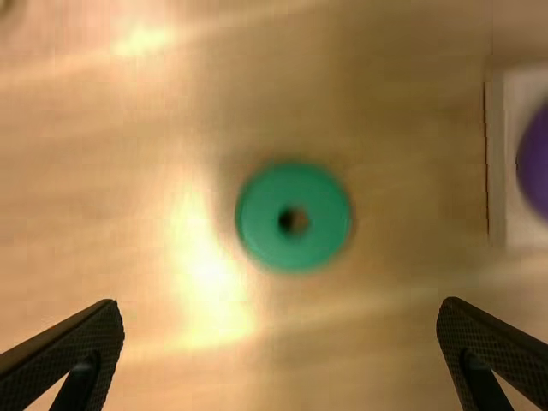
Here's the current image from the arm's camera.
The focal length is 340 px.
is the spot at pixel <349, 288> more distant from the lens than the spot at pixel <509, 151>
Yes.

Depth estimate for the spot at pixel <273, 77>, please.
16.7 centimetres.

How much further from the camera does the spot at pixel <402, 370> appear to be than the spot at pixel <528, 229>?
3.7 centimetres.

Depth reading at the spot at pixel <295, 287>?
18.8 centimetres.

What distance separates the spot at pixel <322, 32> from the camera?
16.3 centimetres.

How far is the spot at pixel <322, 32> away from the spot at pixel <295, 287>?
13.3 centimetres.

